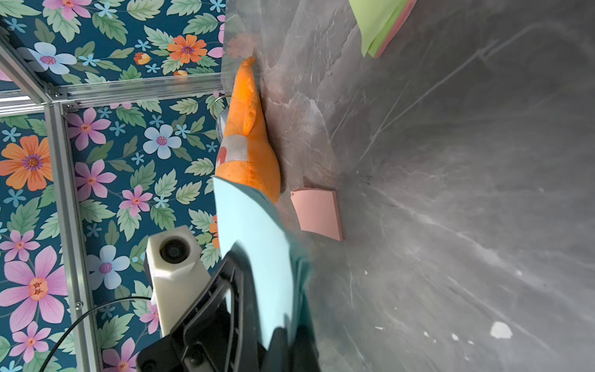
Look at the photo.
Q1. Tell me how far it is between the spot at <191, 38> and the spot at <233, 65>. (in cm) Round it. Format: JSON
A1. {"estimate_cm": 14}

Q2. Measure how far the spot at <191, 268> and the spot at <373, 238> are from each other. (in cm) Round it. Format: JSON
A2. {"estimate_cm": 15}

Q3. How far is the spot at <233, 65> from me, looking through this camera? (in cm) Round it. Format: JSON
A3. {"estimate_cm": 53}

Q4. Can you tell how much farther the camera is from the spot at <181, 122> than from the spot at <440, 227>? (in cm) Round it. Format: JSON
A4. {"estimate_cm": 51}

